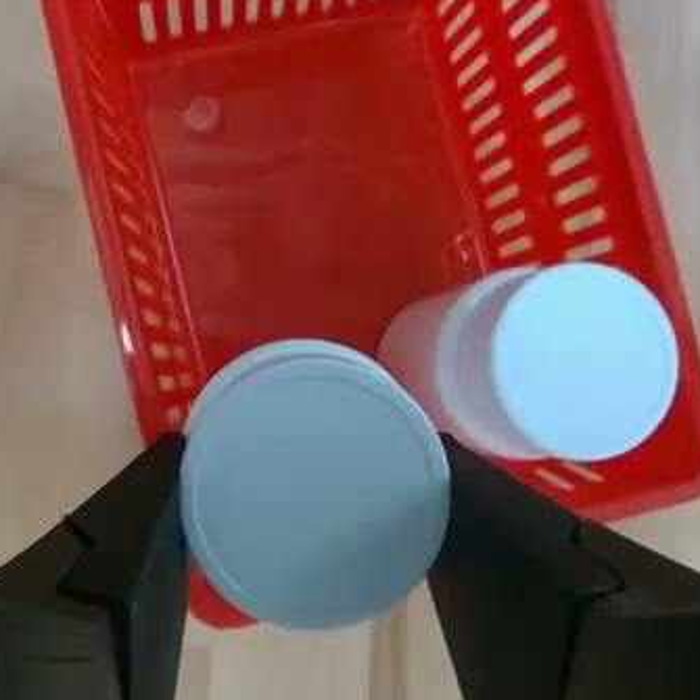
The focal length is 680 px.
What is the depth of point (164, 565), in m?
0.079
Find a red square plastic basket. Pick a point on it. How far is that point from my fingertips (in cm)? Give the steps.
Where the fingertips would meet: pixel (318, 472), depth ≈ 10.9 cm
Red square plastic basket: pixel (356, 141), depth ≈ 19.2 cm
Ahead = object depth - fingertip depth = 19.2 - 10.9 = 8.3 cm
Right of the fingertips ≈ 1.9 cm
Down from the fingertips ≈ -8.0 cm
Total distance = √(ahead² + right² + down²) = √(8.3² + 1.9² + (-8.0)²) = 11.7 cm
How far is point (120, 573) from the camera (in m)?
0.064
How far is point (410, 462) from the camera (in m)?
0.088
